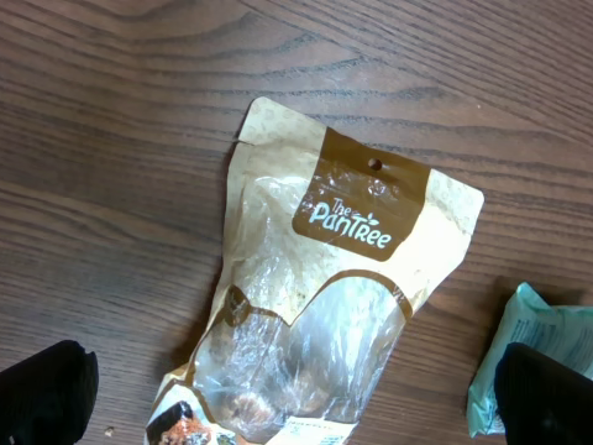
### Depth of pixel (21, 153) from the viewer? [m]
0.201 metres.

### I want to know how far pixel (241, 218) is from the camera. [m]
0.207 metres.

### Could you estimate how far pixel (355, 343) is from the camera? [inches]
9.5 inches.

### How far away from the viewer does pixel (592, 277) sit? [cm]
29.3 centimetres.

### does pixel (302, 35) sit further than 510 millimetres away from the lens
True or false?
False.

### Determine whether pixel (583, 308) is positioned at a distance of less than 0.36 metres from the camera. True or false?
True.

